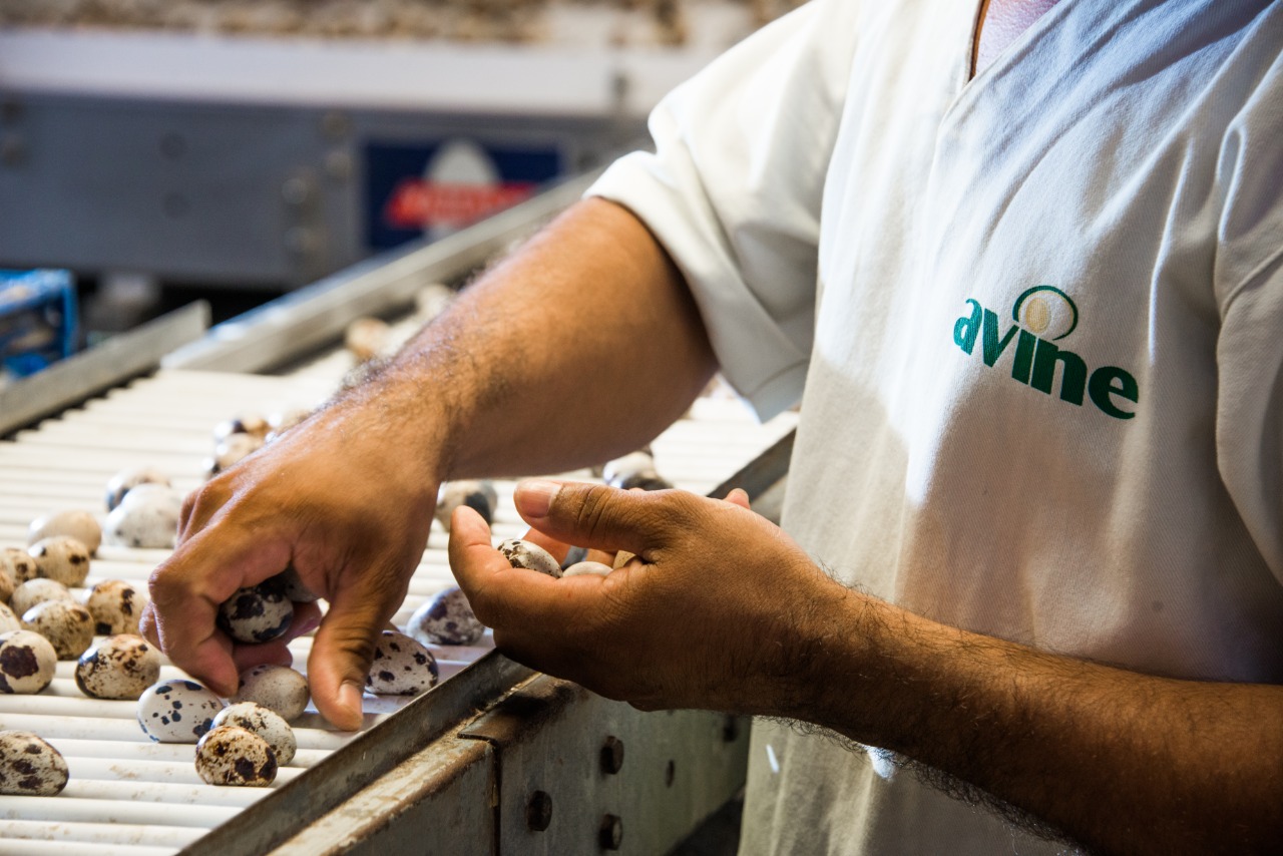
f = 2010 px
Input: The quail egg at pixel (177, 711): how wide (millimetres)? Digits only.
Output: 23
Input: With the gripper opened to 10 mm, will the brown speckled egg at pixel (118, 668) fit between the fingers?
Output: no
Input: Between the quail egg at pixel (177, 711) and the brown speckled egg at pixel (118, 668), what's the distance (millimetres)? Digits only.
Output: 50
